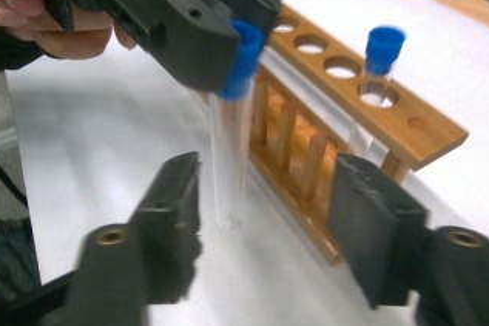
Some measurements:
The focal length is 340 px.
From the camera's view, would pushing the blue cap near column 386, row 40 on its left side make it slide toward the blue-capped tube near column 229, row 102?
No.

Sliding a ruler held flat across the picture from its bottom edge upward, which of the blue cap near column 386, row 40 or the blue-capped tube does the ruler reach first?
The blue-capped tube.

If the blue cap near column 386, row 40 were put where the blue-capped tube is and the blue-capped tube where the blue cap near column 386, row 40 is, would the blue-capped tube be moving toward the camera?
No.

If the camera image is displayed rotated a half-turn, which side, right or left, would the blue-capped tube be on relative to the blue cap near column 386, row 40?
Right.

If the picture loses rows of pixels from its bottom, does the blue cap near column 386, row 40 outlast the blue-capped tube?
Yes.

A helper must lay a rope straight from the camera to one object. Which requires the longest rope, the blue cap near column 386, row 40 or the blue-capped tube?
The blue cap.

